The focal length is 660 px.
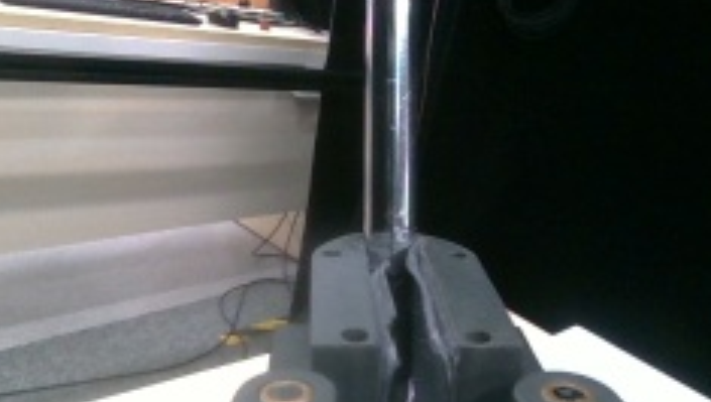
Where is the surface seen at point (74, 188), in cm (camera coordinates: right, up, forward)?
(-62.4, 2.6, 143.3)

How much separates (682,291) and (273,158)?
107.9 centimetres

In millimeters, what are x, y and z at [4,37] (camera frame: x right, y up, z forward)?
(-573, 266, 1065)

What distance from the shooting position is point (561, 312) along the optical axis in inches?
53.95

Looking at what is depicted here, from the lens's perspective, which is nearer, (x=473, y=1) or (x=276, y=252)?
(x=473, y=1)

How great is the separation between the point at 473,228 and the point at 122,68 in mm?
846

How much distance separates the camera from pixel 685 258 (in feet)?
3.888

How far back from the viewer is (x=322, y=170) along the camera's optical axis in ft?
4.753

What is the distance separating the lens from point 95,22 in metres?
1.327

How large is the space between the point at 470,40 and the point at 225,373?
1.177 m

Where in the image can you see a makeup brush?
(388, 83)

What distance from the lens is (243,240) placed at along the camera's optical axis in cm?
217.2

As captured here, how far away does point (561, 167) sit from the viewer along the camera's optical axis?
1.343m

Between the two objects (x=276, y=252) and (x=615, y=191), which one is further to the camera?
(x=276, y=252)

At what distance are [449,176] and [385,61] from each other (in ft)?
4.754

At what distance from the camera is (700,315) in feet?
3.860

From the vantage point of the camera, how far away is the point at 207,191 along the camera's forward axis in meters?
1.715

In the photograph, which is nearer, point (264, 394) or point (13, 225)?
point (264, 394)
